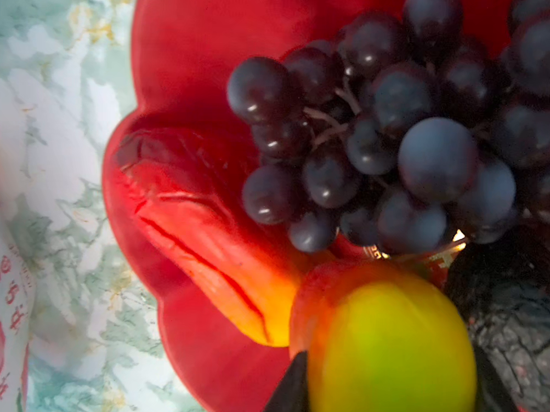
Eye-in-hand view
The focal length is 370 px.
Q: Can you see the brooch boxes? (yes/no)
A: No
Q: Depth-wise, which is further back, the spot at pixel <169, 288> or the small red-yellow-green fruit at pixel <391, 381>? (Use 'NOT_FOUND' if it's out of view.)
A: The spot at pixel <169, 288>
